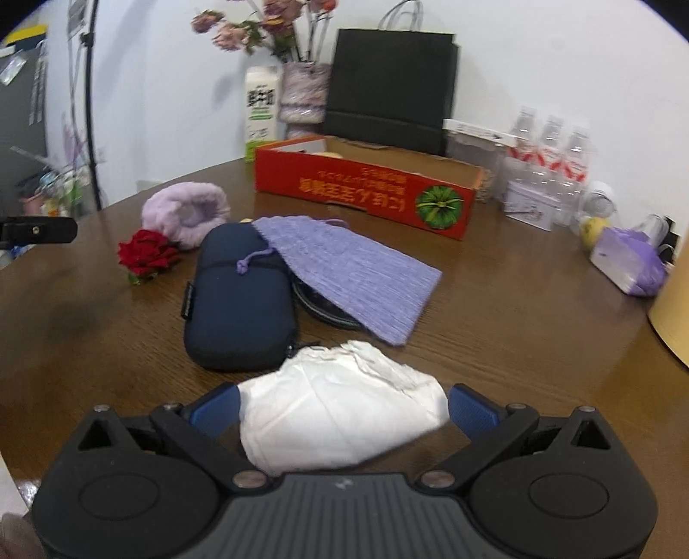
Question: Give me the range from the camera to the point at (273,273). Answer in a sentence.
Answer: I'd say 0.216 meters.

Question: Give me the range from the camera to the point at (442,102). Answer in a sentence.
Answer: I'd say 0.474 meters.

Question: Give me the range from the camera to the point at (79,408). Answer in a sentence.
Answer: I'd say 0.143 meters.

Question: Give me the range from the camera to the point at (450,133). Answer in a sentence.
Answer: I'd say 0.502 meters.

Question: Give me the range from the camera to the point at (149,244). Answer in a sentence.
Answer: I'd say 0.255 meters.

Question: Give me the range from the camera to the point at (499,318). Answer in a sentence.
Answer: I'd say 0.261 meters.

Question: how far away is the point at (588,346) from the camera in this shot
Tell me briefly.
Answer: About 0.239 meters from the camera.

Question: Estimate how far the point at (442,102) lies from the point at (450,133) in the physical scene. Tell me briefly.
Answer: About 0.064 meters.

